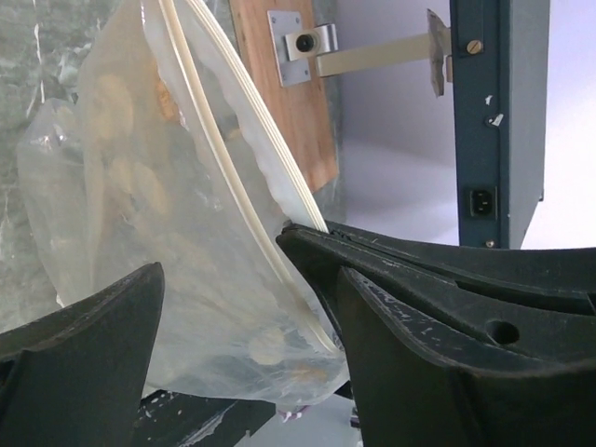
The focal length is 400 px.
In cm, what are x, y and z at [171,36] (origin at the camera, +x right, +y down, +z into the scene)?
(-4.1, -6.0, 12.6)

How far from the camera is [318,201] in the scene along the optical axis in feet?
2.30

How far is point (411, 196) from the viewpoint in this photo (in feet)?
2.54

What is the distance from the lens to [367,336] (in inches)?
4.12

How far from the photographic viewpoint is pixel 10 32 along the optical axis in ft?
0.85

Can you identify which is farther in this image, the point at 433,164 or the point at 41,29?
the point at 433,164

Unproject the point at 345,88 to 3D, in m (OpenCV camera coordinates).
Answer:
(0.092, -0.263, 0.796)

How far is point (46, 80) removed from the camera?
0.925 feet

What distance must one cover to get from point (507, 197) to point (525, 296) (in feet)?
0.80

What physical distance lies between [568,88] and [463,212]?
413 millimetres

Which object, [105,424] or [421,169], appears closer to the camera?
[105,424]

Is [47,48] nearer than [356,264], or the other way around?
[356,264]

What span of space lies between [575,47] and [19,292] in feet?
2.54

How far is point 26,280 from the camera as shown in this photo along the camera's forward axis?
0.27m

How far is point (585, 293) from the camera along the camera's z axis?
0.14 meters

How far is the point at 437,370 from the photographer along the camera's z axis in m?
0.06

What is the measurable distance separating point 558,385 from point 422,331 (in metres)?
0.04

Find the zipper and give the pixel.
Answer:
(234, 163)
